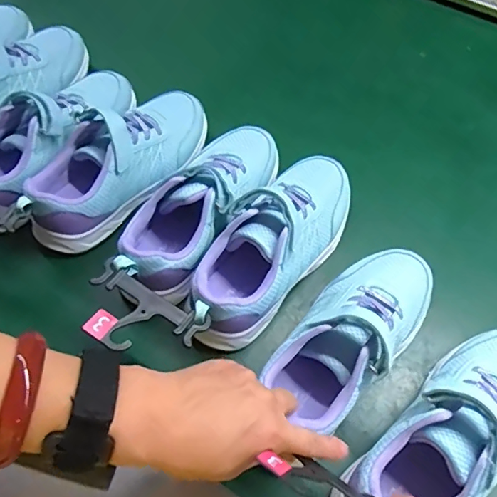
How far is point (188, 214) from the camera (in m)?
0.450
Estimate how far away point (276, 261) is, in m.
0.432
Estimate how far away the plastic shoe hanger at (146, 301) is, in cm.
38.8
